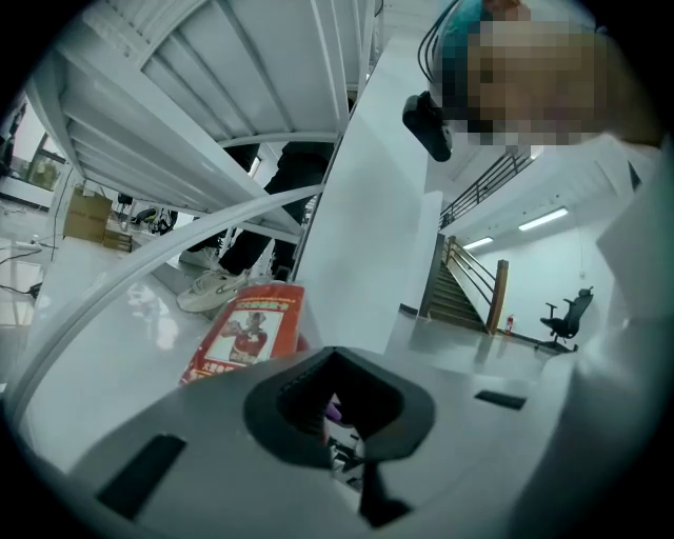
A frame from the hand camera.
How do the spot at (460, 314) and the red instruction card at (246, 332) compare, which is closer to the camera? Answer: That's the red instruction card at (246, 332).
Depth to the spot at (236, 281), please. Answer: The camera is 52.8 cm from the spot at (236, 281).
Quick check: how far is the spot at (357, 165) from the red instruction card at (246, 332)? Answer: Close to 37.1 cm.
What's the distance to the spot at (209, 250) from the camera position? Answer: I'd estimate 96.3 cm.
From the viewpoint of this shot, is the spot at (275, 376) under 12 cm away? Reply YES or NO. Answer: YES
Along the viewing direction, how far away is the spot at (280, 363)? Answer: Looks like 7.7 cm.
